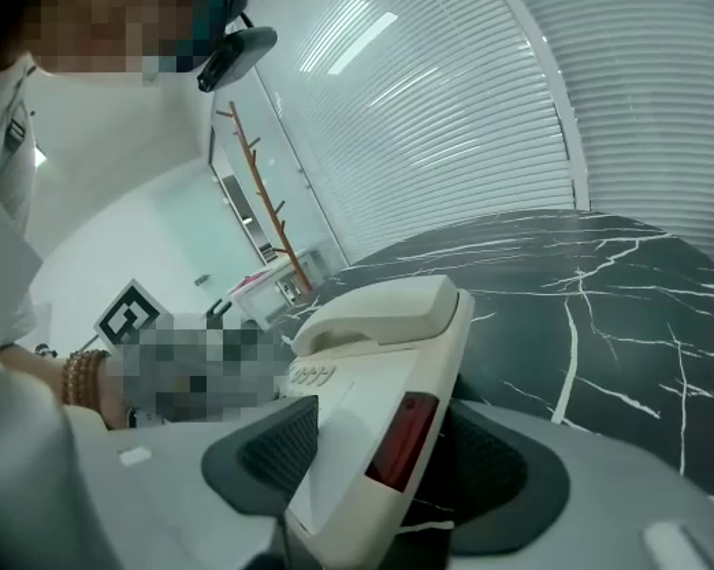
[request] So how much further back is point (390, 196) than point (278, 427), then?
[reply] 734 millimeters.
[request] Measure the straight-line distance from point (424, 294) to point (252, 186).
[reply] 2156 millimeters.
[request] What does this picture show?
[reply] A gripper's jaws are around a cream desk telephone by a dark, white-veined tabletop, with a person at the left and window blinds behind.
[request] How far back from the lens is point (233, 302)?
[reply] 1261 millimeters.
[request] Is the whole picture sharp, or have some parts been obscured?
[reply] Some parts are pixelated
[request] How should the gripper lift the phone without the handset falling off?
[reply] Grip the base firmly and keep it level
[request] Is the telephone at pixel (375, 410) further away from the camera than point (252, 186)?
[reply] No.
